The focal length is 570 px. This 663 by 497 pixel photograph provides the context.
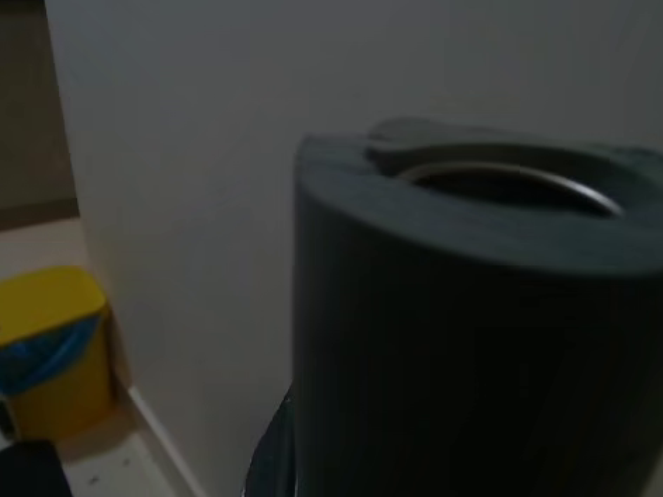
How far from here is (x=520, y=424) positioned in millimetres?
72

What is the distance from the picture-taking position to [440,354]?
68 millimetres

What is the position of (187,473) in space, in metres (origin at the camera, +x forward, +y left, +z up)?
(0.920, 0.231, -0.361)

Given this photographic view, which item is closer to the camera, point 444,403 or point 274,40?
point 444,403

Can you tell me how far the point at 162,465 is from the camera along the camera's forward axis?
3.316 feet

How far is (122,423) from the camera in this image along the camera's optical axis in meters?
1.126

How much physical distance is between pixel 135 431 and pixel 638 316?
1.153 metres

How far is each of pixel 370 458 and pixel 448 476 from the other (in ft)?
0.033

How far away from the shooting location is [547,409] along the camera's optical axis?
75mm

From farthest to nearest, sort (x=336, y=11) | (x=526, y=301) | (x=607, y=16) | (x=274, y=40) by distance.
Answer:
(x=274, y=40)
(x=336, y=11)
(x=607, y=16)
(x=526, y=301)

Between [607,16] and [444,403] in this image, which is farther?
[607,16]

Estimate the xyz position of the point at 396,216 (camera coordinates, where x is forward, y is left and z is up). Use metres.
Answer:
(0.074, -0.009, 0.004)

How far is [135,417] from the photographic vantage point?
1.091 metres

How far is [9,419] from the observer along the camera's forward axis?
3.552 feet

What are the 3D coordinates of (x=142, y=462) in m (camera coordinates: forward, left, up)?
(1.046, 0.345, -0.390)

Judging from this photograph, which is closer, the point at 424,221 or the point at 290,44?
the point at 424,221

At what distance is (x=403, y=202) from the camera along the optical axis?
0.081 m

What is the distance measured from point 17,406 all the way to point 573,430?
1138 mm

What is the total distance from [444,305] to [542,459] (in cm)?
2.9

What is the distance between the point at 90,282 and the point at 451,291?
1.126 metres

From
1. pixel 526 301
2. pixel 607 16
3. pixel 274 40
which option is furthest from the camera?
pixel 274 40

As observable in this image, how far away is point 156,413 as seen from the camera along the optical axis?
100.3 centimetres

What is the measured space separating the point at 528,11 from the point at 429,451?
0.263 meters
